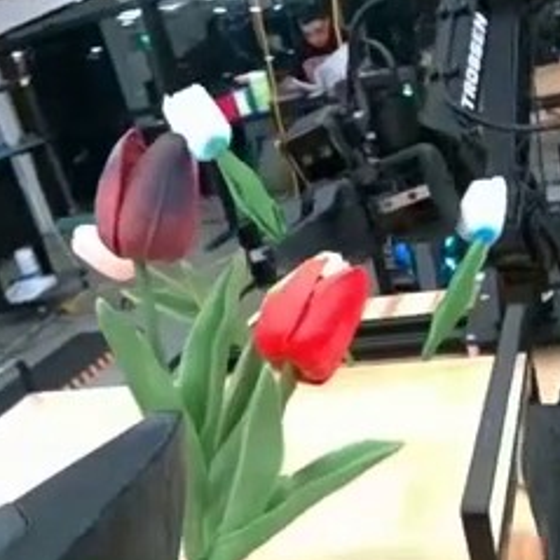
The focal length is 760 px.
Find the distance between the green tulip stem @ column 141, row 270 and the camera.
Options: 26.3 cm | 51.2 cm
26.3 cm

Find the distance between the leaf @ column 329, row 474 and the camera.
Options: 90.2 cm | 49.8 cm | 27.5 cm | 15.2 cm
27.5 cm

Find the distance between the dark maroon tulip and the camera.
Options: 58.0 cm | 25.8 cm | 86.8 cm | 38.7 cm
25.8 cm

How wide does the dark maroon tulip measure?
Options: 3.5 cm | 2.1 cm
3.5 cm

